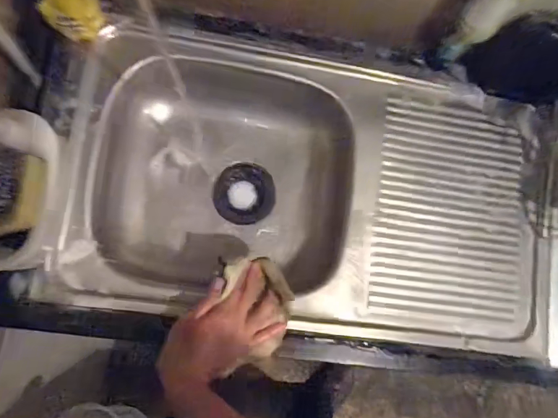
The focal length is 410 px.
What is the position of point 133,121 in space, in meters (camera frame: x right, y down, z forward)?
(-0.227, -0.135, 0.647)

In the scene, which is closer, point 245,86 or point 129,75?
point 129,75

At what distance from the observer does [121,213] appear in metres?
0.64

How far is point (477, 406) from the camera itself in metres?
1.54

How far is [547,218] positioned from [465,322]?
21.5 cm

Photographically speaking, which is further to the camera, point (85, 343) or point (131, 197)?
point (85, 343)

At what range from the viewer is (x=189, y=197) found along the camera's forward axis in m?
0.70

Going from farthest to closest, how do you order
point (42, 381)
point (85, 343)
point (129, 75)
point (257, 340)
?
1. point (85, 343)
2. point (42, 381)
3. point (129, 75)
4. point (257, 340)

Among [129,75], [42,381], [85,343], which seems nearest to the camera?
[129,75]

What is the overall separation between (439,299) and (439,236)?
3.94 inches

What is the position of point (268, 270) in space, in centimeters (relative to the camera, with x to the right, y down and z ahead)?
(-1.5, 8.8, 58.4)

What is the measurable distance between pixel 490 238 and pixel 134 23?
62.9 cm

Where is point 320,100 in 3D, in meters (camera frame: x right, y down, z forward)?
(0.068, -0.177, 0.686)

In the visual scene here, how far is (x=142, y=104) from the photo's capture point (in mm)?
652

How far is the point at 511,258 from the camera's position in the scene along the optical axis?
64.6 centimetres

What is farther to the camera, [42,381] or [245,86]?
[42,381]

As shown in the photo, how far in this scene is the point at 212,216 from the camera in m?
0.71

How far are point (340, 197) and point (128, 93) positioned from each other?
368 millimetres

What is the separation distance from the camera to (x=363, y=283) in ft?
2.02

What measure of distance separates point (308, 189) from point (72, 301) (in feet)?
1.31

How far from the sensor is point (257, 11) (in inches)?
25.46

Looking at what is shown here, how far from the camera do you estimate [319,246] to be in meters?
0.70

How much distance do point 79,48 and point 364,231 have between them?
0.50 m
